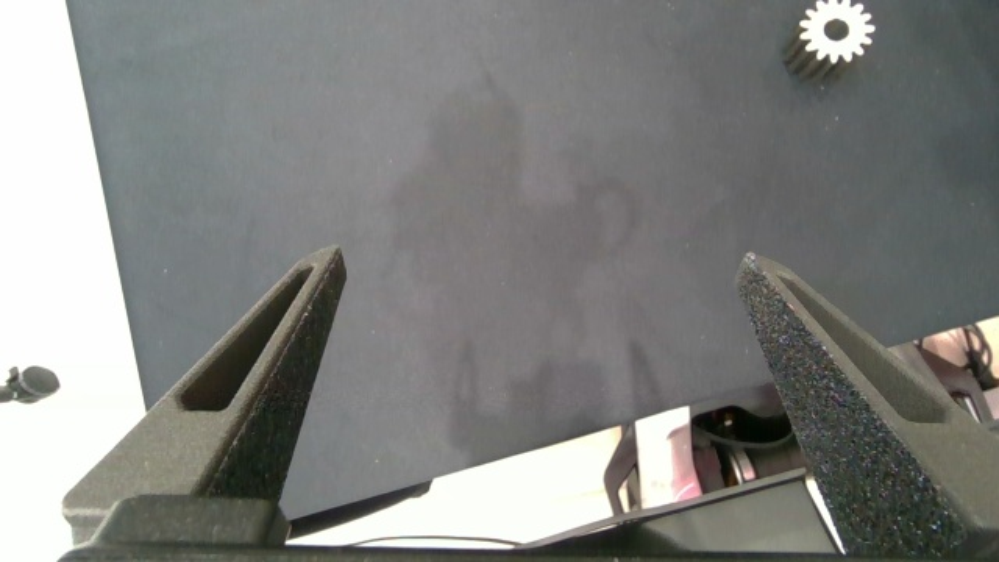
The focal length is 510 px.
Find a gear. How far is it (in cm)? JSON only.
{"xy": [831, 39], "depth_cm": 31.1}
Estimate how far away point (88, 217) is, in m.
0.364
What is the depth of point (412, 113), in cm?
34.9
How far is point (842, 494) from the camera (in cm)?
8.6
